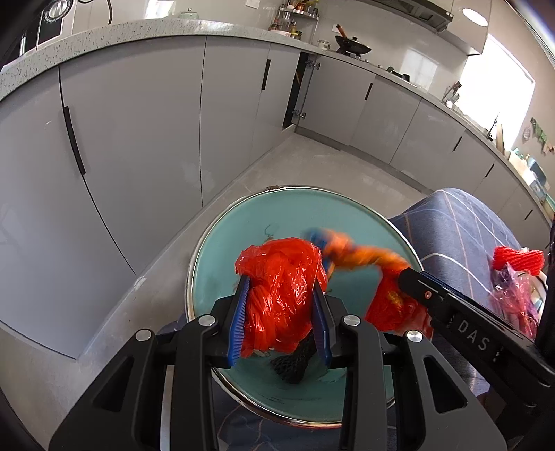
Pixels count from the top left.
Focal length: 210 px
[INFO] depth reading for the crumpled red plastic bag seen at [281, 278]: 10 centimetres
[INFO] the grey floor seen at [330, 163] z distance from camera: 148 centimetres
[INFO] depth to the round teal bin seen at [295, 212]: 24 centimetres
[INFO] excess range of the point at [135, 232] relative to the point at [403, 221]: 26 centimetres
